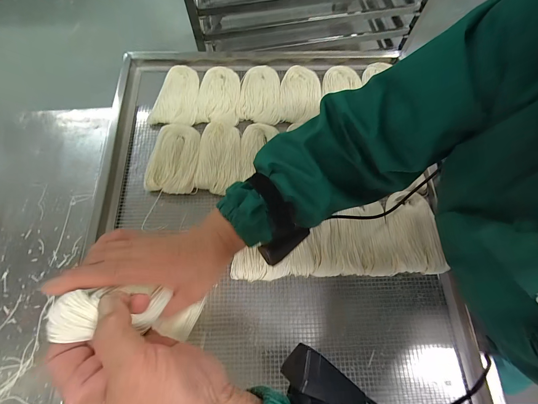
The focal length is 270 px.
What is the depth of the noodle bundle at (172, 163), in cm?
49.1
